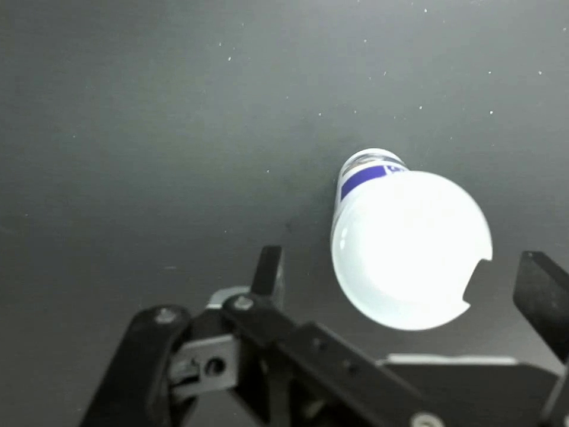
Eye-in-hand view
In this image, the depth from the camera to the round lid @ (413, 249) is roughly 19.3 cm.
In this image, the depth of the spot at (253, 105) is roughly 36.4 cm.
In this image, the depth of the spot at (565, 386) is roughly 7.5 cm.
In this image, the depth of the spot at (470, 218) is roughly 18.9 cm.
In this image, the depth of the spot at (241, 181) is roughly 38.3 cm.
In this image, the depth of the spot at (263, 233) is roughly 39.3 cm.
